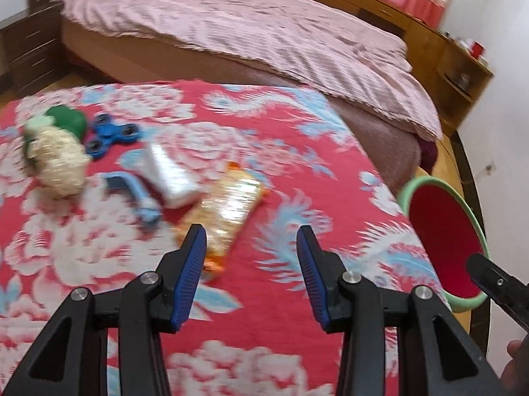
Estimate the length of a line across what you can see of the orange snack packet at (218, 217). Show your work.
Real size ≈ 4.5 cm
Edges: (197, 200), (238, 233)
Size in pixels = √((238 - 197)² + (233 - 200)²) = 53 px
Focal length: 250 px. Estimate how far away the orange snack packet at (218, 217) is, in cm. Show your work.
Depth = focal length · real size / size in pixels = 250 · 4.5 / 53 = 21.2 cm
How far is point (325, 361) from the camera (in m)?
0.148
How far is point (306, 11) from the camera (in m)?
1.303
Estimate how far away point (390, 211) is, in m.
0.274
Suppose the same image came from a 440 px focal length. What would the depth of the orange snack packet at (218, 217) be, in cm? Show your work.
Depth = focal length · real size / size in pixels = 440 · 4.5 / 53 = 37.4 cm
